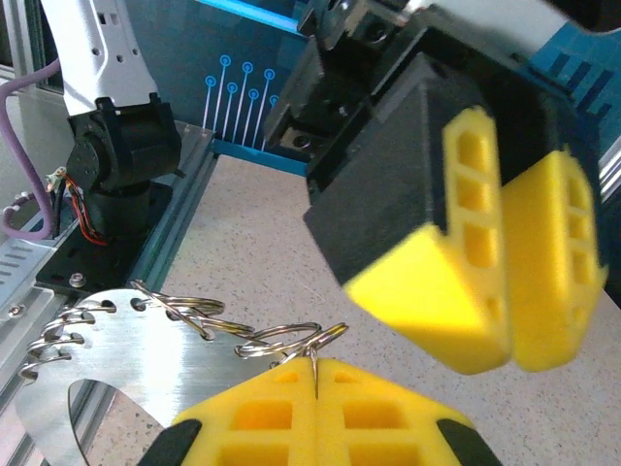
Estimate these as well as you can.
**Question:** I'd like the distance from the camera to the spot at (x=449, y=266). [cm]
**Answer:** Somewhere near 8.0 centimeters.

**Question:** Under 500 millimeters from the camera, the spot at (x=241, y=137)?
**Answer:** Nope.

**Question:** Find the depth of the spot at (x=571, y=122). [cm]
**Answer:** It's about 12.1 centimeters away.

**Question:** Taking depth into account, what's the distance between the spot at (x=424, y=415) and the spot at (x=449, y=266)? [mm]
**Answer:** Roughly 30 millimeters in a straight line.

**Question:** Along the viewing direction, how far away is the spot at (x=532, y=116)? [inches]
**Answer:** Estimated at 4.7 inches.

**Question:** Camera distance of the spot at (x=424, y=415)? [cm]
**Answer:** Around 6.5 centimeters.

